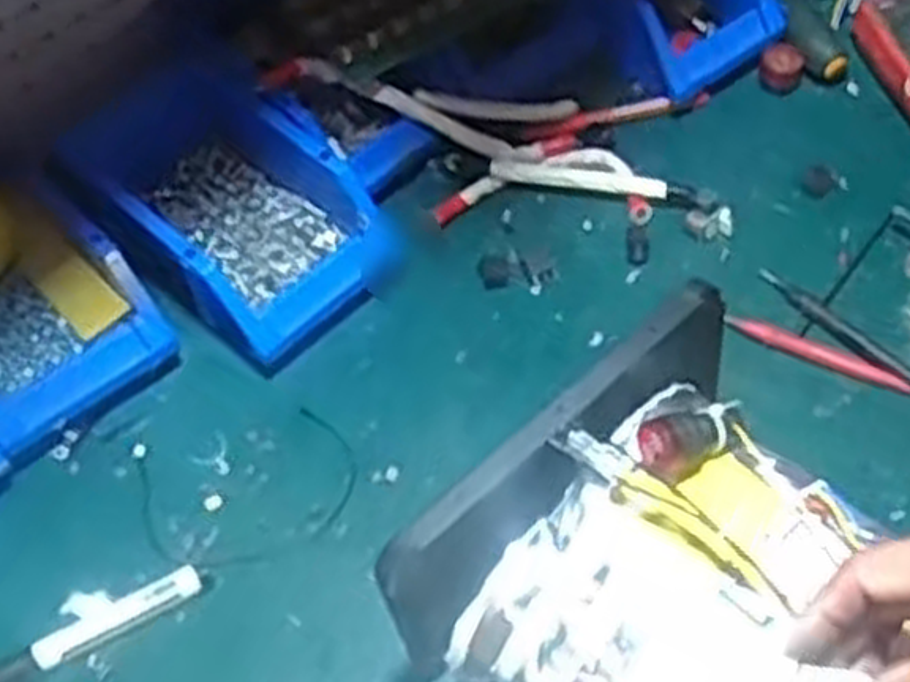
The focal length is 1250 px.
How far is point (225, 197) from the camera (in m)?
0.744
